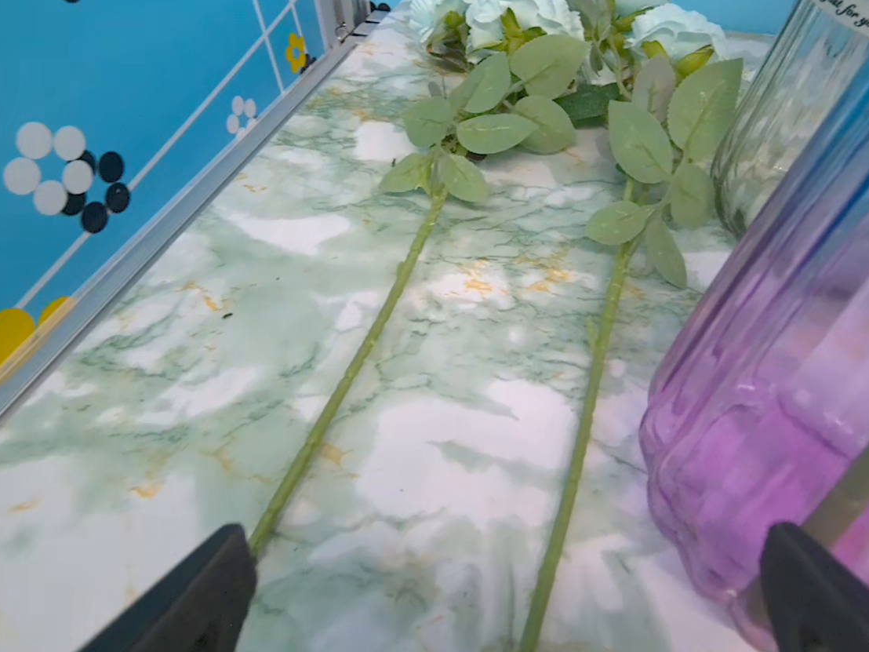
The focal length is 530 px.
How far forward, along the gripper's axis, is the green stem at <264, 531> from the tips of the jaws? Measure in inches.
Looks like 2.1 inches.
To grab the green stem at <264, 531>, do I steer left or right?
Hmm, left.
